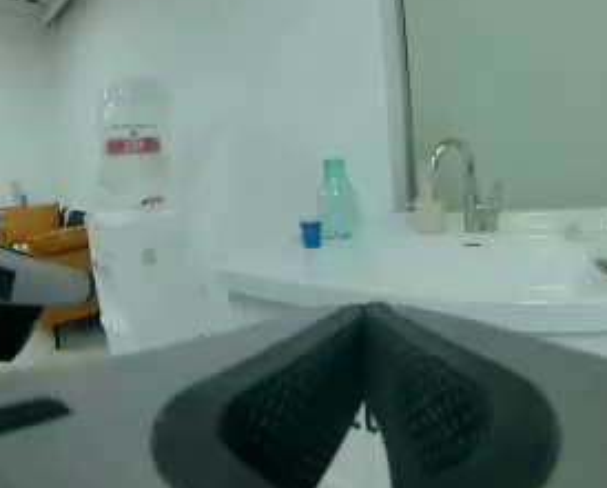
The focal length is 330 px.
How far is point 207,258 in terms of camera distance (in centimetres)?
171.0

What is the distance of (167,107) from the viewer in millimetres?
1210

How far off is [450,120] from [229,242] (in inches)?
42.82

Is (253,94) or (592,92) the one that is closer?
(592,92)

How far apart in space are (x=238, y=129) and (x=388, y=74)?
70.3cm

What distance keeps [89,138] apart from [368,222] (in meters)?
2.515

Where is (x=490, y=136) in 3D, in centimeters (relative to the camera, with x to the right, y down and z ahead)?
(58.4, -31.0, 90.0)

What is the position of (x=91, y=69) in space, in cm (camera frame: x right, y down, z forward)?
(-180.1, -128.2, 231.7)

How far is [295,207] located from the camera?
127.0cm

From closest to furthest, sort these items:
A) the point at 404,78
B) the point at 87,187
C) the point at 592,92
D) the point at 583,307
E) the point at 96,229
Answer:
the point at 583,307, the point at 592,92, the point at 404,78, the point at 96,229, the point at 87,187

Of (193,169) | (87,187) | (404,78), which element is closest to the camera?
(404,78)

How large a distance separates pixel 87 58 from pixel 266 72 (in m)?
2.238

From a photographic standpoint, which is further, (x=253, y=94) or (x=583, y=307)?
(x=253, y=94)

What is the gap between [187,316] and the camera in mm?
1344

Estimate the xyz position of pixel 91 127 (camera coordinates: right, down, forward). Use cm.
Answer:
(-173.5, -81.9, 242.1)

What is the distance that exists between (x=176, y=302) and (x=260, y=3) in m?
1.237

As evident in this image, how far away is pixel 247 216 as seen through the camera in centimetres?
145.2

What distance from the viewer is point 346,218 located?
0.997m

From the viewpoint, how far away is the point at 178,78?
1578 millimetres

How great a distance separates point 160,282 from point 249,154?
1.973ft

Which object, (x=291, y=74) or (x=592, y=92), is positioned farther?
(x=291, y=74)

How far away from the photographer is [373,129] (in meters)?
0.991

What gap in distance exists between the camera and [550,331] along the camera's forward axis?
1.355 feet
